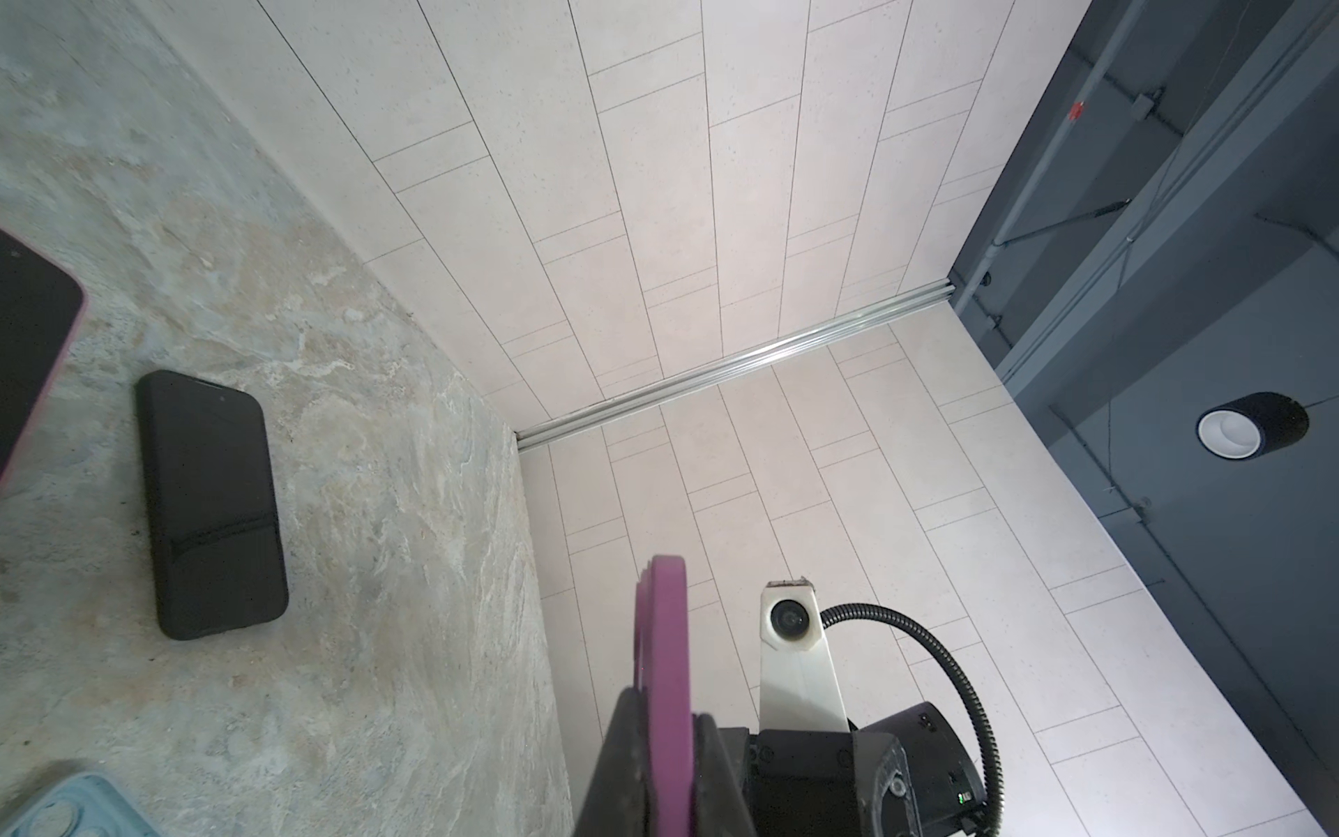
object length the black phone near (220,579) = 14.9 cm.
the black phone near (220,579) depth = 27.9 cm.
